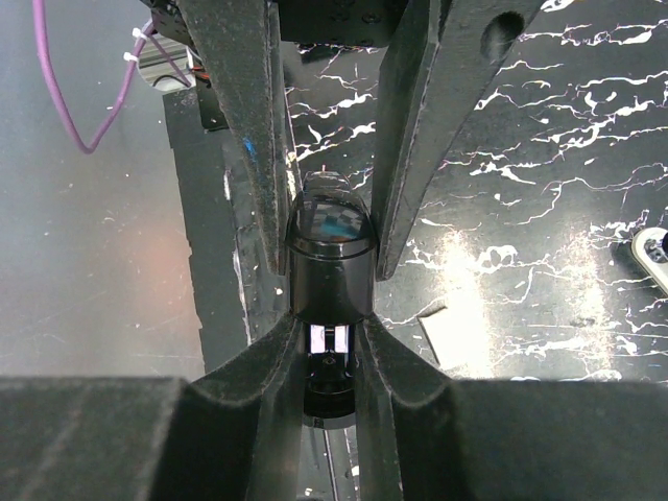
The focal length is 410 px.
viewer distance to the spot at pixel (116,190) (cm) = 47
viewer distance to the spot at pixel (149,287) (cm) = 46
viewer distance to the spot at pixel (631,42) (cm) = 41
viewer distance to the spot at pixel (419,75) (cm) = 9
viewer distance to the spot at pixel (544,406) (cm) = 3
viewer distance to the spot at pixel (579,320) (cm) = 40
